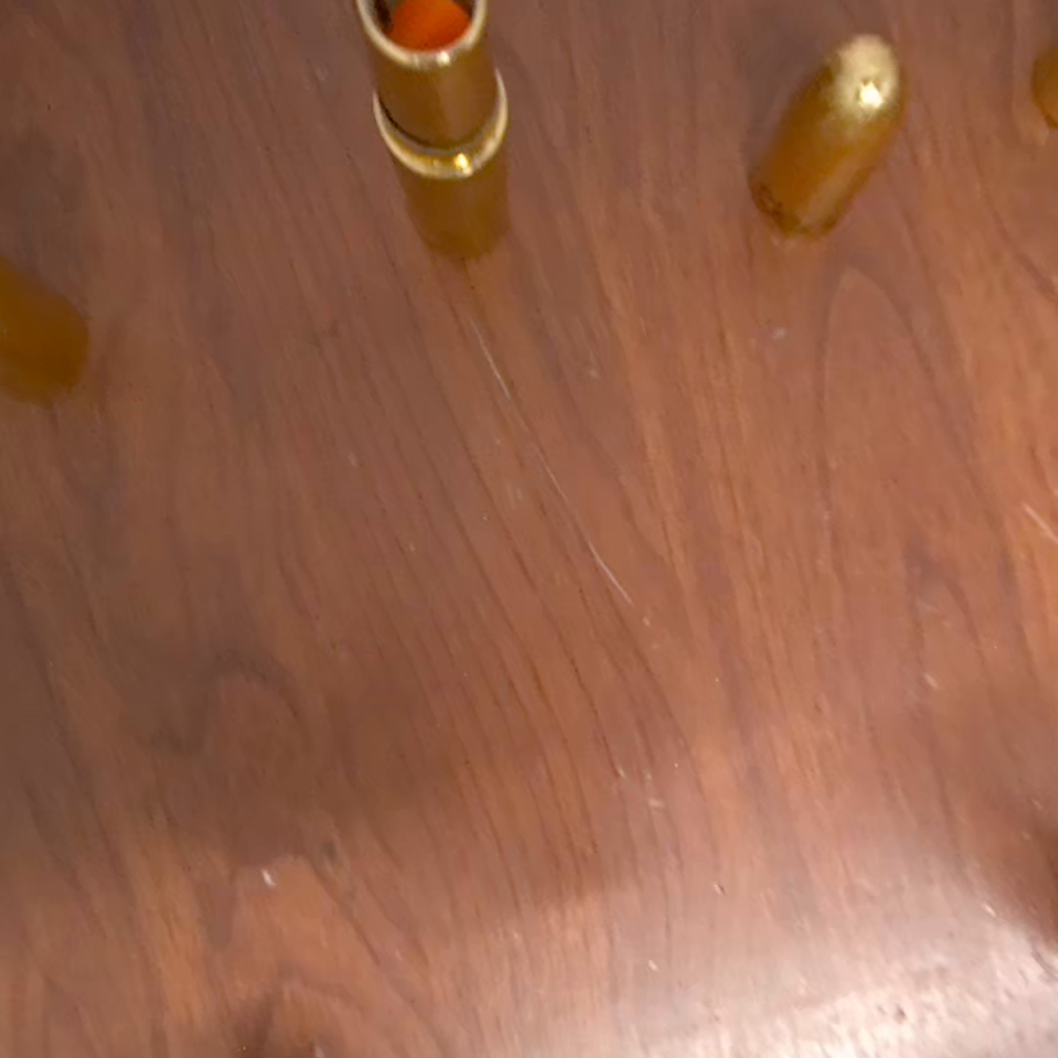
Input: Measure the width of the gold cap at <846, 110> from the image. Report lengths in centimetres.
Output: Maybe 1.8 centimetres.
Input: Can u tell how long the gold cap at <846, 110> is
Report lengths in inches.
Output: Roughly 1.4 inches.
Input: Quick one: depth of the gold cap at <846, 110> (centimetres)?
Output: Roughly 14.3 centimetres from the viewpoint.
